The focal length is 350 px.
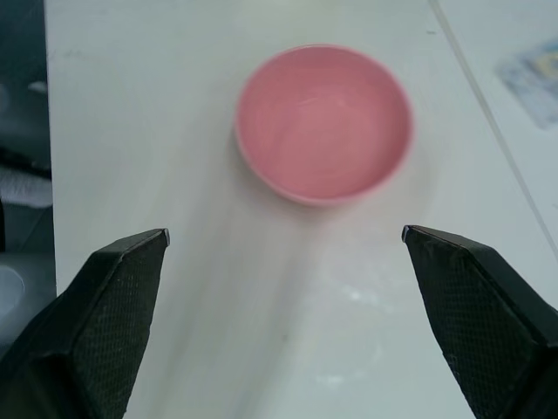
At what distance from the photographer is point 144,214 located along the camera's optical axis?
0.953 feet

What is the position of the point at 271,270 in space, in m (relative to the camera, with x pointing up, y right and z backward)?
(-0.051, -0.002, -0.286)

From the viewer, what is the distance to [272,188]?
0.279m

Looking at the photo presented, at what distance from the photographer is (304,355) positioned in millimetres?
266

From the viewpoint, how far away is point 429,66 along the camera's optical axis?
0.350 metres

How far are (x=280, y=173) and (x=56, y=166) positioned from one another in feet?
0.660

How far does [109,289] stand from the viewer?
67 millimetres

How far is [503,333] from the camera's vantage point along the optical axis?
0.063 metres

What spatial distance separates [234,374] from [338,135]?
8.46 inches

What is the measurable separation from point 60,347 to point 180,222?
0.239 m

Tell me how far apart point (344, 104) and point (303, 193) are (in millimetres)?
93

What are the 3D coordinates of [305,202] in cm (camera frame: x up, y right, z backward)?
(0.6, 2.4, -27.1)

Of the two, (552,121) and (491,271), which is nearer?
(491,271)

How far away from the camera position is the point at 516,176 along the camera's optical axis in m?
0.314

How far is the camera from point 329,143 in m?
0.304

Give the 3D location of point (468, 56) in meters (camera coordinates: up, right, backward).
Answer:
(0.159, 0.203, -0.355)

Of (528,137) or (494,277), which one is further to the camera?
(528,137)

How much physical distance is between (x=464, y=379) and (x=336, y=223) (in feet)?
0.738

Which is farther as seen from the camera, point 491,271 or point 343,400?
point 343,400

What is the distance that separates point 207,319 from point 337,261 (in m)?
0.116

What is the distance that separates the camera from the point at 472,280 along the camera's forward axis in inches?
2.81
